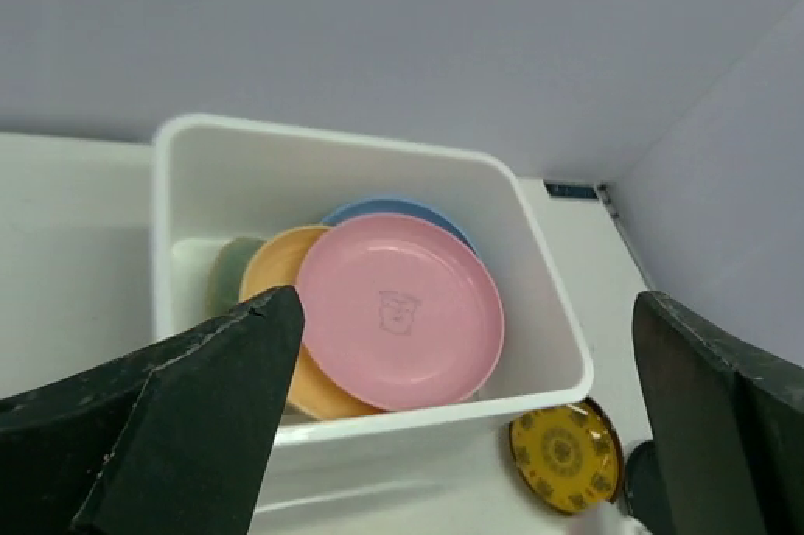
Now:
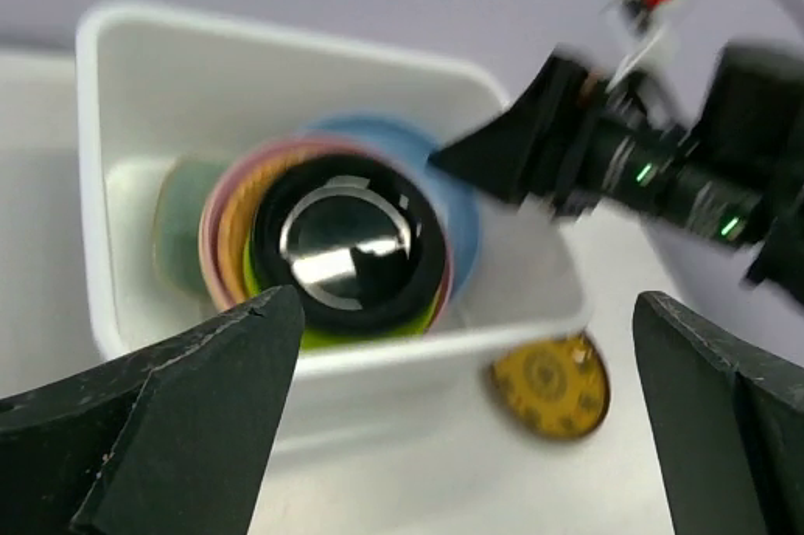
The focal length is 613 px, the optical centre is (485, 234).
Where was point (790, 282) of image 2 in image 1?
moved
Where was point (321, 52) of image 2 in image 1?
[359, 148]
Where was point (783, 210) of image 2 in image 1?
moved
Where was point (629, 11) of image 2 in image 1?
moved
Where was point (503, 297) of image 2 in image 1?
[516, 371]
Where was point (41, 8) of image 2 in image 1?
[128, 107]
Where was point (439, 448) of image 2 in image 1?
[452, 512]
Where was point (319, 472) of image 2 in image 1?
[339, 528]
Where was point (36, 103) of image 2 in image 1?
[117, 186]
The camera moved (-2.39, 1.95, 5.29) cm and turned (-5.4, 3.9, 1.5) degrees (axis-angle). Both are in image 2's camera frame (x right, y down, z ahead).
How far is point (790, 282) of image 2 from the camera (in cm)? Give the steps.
In image 1: it moved, so can't triangulate
Estimated depth ≈ 33.0 cm
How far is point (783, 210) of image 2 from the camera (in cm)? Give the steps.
In image 1: it moved, so can't triangulate
Estimated depth ≈ 32.9 cm
